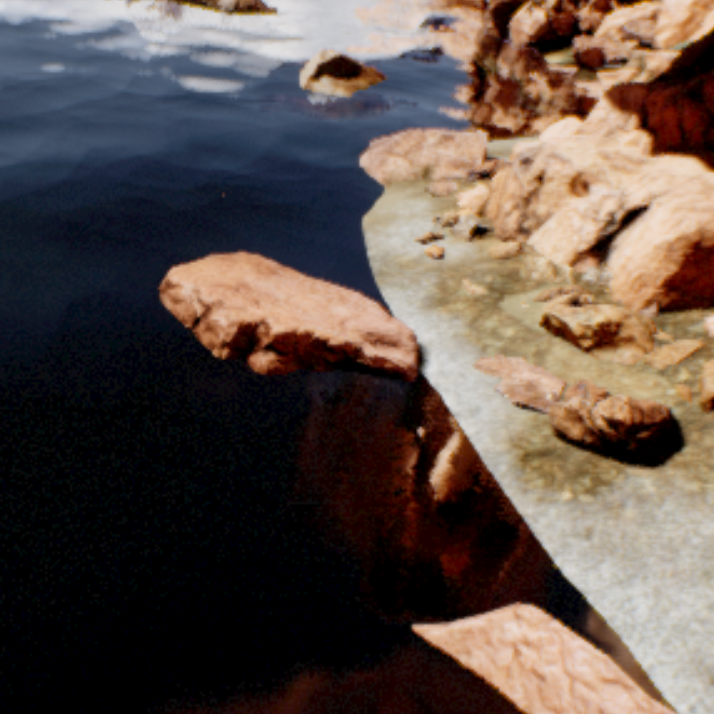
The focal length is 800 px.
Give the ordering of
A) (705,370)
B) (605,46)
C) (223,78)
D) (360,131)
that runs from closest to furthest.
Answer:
(705,370) < (360,131) < (223,78) < (605,46)

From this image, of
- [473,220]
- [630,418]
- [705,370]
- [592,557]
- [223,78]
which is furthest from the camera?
[223,78]

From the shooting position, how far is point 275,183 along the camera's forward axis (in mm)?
22826

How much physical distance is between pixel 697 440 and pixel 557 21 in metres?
37.2

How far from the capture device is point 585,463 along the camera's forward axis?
13699 mm

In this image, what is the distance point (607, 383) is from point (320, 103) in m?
19.5

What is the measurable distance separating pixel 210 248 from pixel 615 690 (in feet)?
40.9

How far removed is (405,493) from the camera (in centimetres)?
1281

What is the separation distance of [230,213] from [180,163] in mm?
3427

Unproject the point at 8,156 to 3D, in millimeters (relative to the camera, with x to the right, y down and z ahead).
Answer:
(-9687, -5640, 20761)

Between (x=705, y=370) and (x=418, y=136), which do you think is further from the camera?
(x=418, y=136)

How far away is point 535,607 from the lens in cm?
1061

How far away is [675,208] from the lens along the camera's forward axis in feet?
53.4

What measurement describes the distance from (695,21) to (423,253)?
1224 inches

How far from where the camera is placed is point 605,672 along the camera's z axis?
10.0 m

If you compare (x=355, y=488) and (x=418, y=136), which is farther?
(x=418, y=136)

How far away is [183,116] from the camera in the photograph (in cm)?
2652

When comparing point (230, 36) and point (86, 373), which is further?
point (230, 36)

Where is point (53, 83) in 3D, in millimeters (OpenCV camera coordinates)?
(-10898, -9866, 27108)

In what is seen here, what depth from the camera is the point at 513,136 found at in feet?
103

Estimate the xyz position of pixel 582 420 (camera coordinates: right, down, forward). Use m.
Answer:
(3.41, 1.01, 13.79)

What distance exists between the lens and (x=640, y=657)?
11.2m

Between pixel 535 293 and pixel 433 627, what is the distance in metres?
8.80
